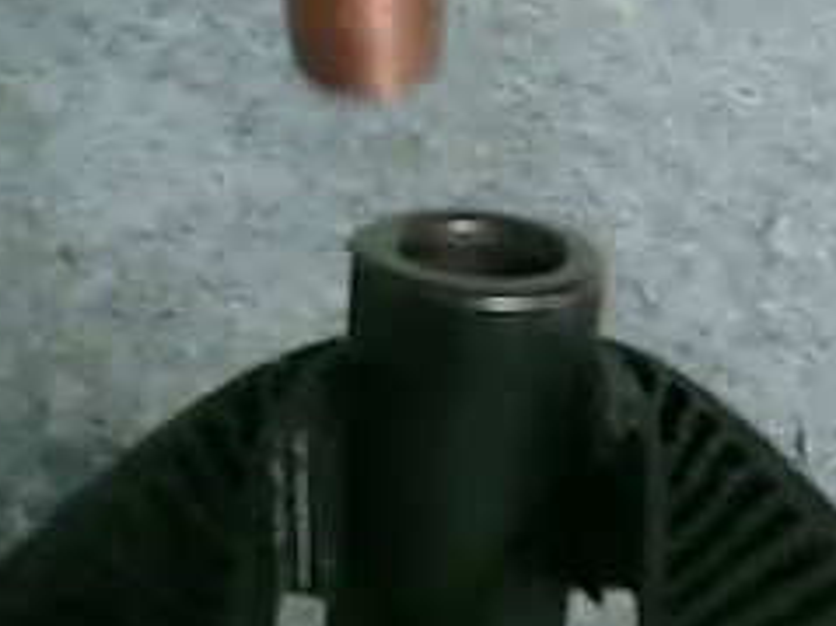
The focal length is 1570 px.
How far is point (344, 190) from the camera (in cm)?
30.3
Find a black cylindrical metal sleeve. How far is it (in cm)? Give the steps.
Location: (470, 361)
Opposite edges: (336, 470), (570, 480)
Apparent span = √((570 - 336)² + (480 - 470)²) = 234 px
Actual span ≈ 1.7 cm
Distance = focal length · actual span / apparent span = 1570 · 1.7 / 234 = 11.4 cm
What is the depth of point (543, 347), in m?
0.112
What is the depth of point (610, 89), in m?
0.359
